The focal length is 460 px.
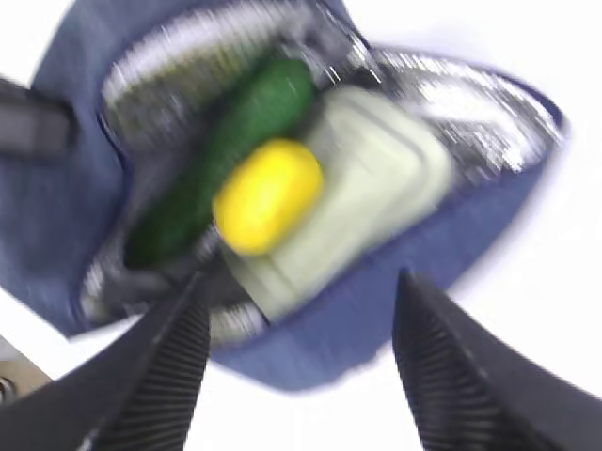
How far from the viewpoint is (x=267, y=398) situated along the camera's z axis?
0.35 m

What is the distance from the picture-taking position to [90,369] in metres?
0.08

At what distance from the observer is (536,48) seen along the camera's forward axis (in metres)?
0.30

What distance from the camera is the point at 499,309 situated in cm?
30.3

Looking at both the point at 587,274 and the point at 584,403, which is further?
the point at 587,274

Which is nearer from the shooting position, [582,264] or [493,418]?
[493,418]

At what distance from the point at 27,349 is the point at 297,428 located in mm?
273

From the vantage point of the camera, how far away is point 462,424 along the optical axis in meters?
0.08

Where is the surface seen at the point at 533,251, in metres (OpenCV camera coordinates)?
(0.149, 0.028, 0.300)

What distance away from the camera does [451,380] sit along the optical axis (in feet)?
0.27

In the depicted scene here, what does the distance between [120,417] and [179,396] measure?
0.105 ft

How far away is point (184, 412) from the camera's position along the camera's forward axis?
101 millimetres

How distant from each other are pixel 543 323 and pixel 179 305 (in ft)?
0.88

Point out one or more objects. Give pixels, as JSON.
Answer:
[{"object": "bag", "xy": [451, 264]}]

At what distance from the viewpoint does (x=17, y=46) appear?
44.8 centimetres

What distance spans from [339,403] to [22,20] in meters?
0.45

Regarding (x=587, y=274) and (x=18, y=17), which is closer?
(x=587, y=274)

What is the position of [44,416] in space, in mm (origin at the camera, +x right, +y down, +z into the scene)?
(-35, 28, 63)
